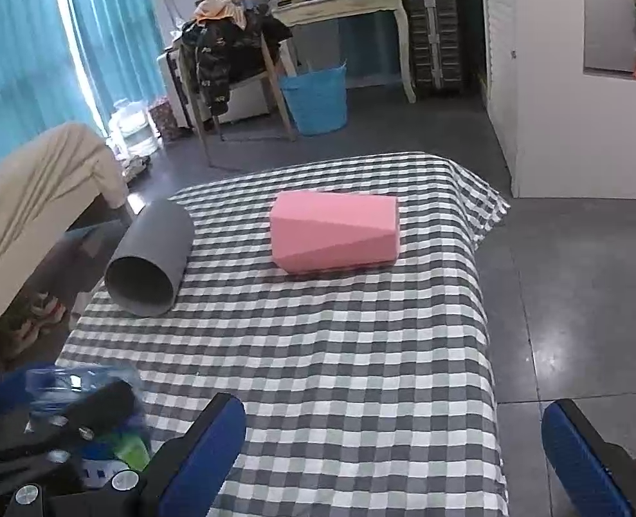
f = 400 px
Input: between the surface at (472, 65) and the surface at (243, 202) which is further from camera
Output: The surface at (472, 65)
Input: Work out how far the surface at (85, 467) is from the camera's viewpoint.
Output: About 15 centimetres
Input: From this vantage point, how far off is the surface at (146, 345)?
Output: About 33 centimetres
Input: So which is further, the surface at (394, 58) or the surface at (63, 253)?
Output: The surface at (394, 58)
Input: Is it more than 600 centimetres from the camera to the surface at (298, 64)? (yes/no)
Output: No
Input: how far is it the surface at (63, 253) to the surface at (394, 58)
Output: About 229 centimetres
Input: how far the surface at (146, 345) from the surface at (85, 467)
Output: About 18 centimetres
